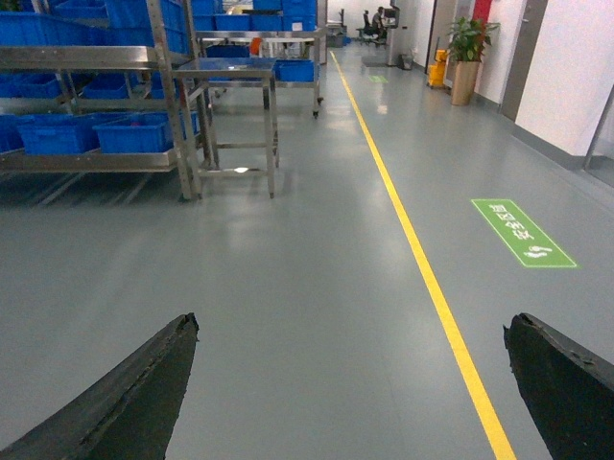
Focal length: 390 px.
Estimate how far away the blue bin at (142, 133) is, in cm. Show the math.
True span ~ 38.5 cm
Edges: (99, 138), (170, 131)
Span in pixels = sqrt((170 - 99)**2 + (138 - 131)**2) = 71 px
Distance from the camera = focal length * true span / span in pixels = 390 * 38.5 / 71 = 211.5 cm
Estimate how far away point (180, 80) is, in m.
2.12
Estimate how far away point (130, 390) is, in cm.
7.1
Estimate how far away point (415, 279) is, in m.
1.76
